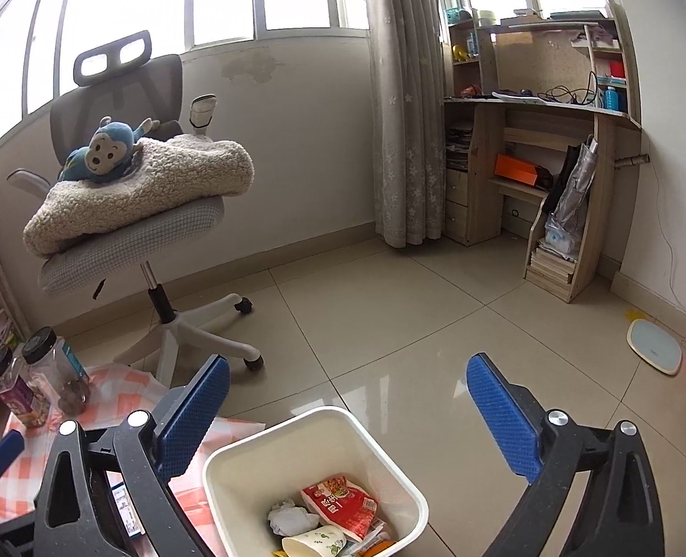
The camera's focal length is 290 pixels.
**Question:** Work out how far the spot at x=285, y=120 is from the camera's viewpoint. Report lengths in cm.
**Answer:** About 112.4 centimetres

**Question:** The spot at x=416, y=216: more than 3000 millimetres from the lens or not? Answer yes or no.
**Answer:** No

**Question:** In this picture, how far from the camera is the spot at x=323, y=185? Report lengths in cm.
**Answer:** About 132.8 centimetres

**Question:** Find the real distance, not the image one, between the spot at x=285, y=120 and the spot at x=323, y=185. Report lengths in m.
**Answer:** About 0.360 metres

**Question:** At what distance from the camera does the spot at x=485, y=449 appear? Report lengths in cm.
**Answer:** About 51.0 centimetres

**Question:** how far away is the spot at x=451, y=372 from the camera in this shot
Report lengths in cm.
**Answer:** About 72.3 centimetres

